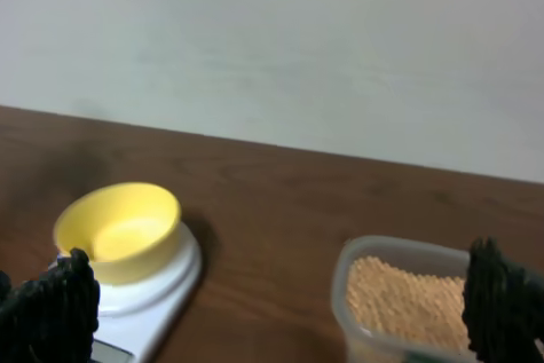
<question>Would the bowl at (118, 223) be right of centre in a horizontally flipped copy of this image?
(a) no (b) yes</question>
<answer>b</answer>
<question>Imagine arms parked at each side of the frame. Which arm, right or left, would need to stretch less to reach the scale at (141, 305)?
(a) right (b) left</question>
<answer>b</answer>
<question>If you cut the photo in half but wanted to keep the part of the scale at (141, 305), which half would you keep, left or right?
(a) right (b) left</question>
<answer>b</answer>
